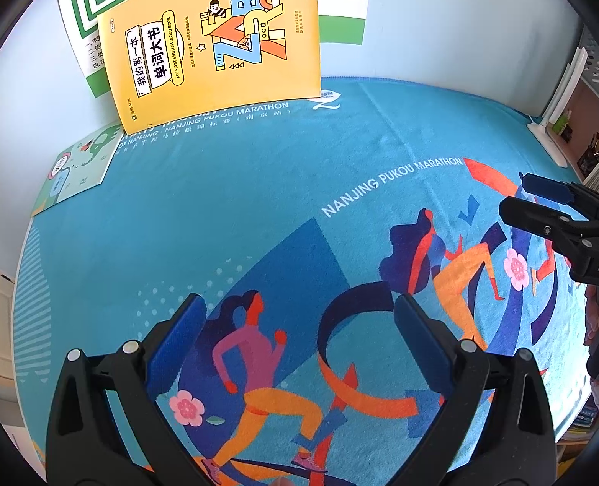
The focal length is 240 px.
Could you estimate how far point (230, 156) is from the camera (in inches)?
9.89

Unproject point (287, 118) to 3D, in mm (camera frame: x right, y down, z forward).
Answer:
(-16, -164, 282)

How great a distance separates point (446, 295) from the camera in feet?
0.585

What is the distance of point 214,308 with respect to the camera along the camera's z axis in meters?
0.177

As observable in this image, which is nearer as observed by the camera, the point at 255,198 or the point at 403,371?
the point at 403,371

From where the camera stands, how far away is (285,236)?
8.10 inches

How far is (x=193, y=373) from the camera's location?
153mm

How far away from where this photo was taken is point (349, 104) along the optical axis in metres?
0.300

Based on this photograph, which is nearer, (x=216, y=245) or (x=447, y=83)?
(x=216, y=245)

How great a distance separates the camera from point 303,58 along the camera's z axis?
0.255m

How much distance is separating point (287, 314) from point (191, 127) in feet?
0.931

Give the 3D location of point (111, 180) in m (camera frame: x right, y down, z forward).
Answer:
(-0.264, -0.085, 0.245)

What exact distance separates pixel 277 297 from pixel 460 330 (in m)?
0.165

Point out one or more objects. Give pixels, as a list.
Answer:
- green booklet [81, 168]

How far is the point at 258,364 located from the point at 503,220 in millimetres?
199

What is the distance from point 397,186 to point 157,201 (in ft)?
0.859

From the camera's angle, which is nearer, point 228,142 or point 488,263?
point 488,263

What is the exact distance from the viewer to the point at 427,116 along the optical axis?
0.297 meters
